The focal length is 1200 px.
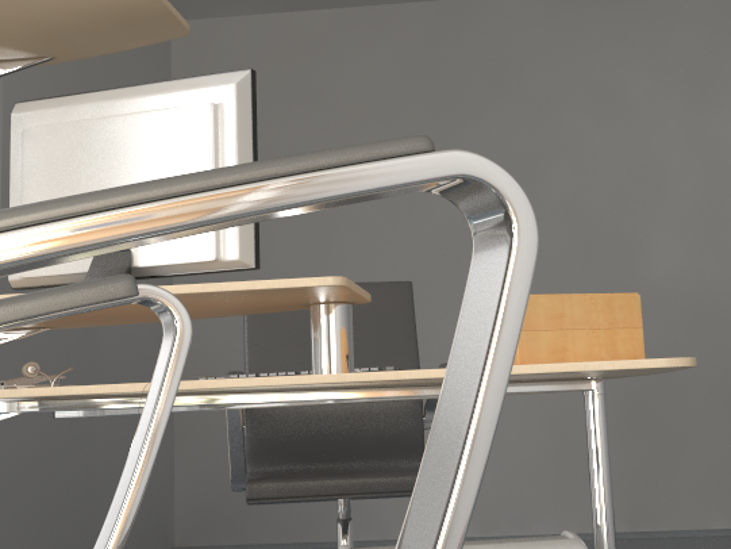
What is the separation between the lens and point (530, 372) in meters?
1.90

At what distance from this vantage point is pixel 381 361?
3.34m

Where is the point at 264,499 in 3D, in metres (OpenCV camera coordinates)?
(-0.23, 0.51, 2.76)

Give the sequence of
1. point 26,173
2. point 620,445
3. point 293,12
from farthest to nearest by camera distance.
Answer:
point 293,12, point 620,445, point 26,173

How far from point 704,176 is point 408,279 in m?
1.70

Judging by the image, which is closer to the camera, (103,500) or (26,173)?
(26,173)

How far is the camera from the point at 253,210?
1.70 ft

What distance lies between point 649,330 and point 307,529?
2109mm

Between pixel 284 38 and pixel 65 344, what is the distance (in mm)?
2461

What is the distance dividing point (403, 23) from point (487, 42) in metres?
0.49

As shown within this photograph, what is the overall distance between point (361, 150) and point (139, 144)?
5.72ft

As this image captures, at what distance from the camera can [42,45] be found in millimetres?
2518

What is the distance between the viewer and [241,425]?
2.93m

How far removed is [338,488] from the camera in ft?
9.10

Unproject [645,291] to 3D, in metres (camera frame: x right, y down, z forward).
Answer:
(1.50, 0.09, 6.39)

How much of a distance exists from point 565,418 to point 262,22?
9.22 ft

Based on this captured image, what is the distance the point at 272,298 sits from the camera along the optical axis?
6.95 feet

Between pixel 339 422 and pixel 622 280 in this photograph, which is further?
pixel 622 280

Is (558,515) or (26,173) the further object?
(558,515)

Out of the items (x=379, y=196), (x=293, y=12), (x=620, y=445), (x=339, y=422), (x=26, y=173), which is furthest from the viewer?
(x=293, y=12)

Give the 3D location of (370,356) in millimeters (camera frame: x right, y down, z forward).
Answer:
(16, 226, 3344)

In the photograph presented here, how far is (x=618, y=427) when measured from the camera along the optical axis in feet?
20.8

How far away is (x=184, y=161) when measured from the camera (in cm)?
219
